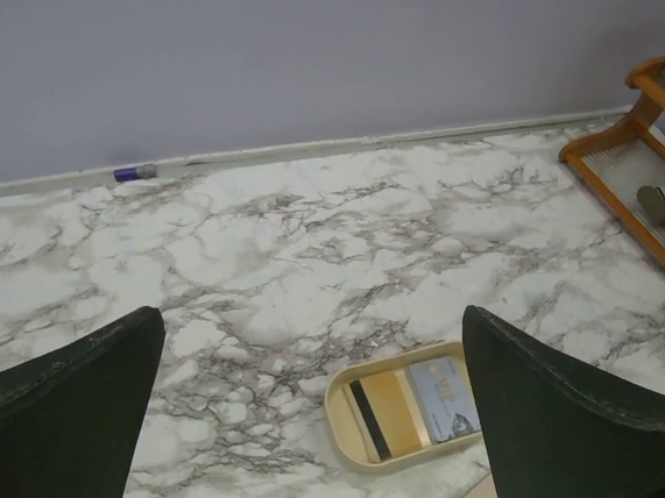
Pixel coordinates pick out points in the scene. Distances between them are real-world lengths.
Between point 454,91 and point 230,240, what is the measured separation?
407 millimetres

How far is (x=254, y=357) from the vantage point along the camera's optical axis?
55.9cm

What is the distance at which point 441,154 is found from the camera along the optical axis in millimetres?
787

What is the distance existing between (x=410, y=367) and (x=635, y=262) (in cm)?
38.6

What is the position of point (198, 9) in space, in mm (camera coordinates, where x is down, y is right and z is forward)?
(-261, -146, 550)

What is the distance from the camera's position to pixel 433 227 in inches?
27.49

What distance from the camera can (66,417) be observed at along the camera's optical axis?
94 millimetres

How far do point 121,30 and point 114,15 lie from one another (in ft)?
0.061

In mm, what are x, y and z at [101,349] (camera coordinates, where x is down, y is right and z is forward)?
(22, -50, 108)

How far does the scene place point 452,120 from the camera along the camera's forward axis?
816 millimetres

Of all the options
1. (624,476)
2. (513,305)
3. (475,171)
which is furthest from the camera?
(475,171)

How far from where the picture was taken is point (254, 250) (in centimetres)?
64.1

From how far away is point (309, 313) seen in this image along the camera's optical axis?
1.961ft

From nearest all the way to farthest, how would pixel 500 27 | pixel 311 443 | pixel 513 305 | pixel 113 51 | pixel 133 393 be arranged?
1. pixel 133 393
2. pixel 311 443
3. pixel 113 51
4. pixel 513 305
5. pixel 500 27

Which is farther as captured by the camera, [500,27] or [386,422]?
[500,27]

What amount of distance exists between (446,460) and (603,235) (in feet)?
1.384

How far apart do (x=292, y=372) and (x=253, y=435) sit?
7.8 cm

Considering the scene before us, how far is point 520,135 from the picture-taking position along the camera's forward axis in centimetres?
83.6

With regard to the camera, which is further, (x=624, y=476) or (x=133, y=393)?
(x=133, y=393)

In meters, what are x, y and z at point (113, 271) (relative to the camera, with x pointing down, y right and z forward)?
(0.027, -0.261, 0.601)

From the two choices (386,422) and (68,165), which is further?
(68,165)

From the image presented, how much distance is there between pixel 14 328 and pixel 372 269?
414 millimetres

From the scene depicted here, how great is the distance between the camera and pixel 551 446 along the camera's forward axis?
0.294 ft
